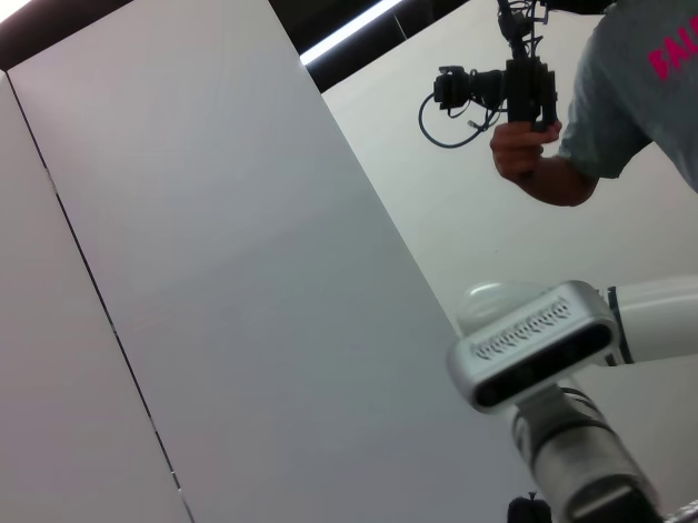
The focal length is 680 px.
Point (692, 363) is at a depth of 1.75 metres.
Comparing point (380, 132) and point (22, 244), the smaller distance from the camera belongs to point (22, 244).
In this image, the depth of point (640, 167) is roughly 1.90 metres.
Of point (402, 84) and point (23, 462), the one with the larger depth is point (402, 84).
The z-distance from the camera to point (119, 406) is 0.86 metres.
